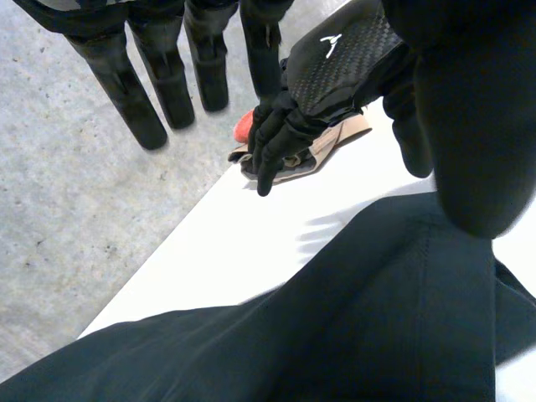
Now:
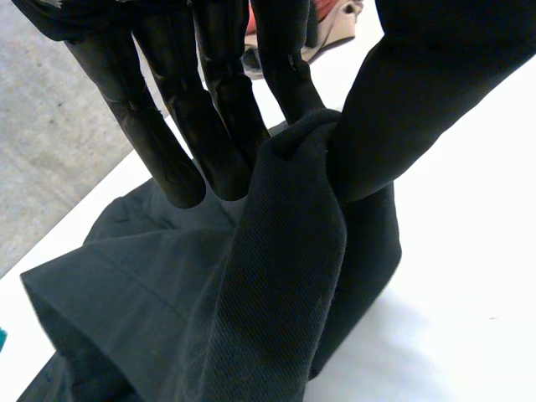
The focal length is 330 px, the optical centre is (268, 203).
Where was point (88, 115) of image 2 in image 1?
[73, 250]
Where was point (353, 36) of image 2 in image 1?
[368, 128]
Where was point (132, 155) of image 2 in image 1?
[125, 290]
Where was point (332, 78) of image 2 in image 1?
[360, 176]
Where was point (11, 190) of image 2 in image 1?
out of view
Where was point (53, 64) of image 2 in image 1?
[34, 200]
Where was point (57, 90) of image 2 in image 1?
[37, 227]
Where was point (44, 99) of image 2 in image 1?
[20, 239]
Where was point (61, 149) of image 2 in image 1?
[37, 296]
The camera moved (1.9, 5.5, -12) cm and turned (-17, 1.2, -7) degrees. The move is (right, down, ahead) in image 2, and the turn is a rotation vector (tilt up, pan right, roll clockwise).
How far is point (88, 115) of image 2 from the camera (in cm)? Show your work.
Match in image 1: (73, 250)
Lens distortion: small
Without the rotation = (73, 250) rotated by (17, -1.2, 7) degrees = (63, 126)
Parallax in x = 63 - 88 = -25 px
Pixels from centre = 63 - 268 = -205 px
Depth = (focal length · move right - pixels from centre · move ahead) / parallax = (330 · 1.9 - (-205) · (-12)) / (-25) = (627 - 2460) / (-25) = -1833 / (-25) = 73.3 cm
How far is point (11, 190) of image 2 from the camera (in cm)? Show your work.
Match in image 1: out of view, so can't triangulate
Depth by eye ≈ 63.5 cm
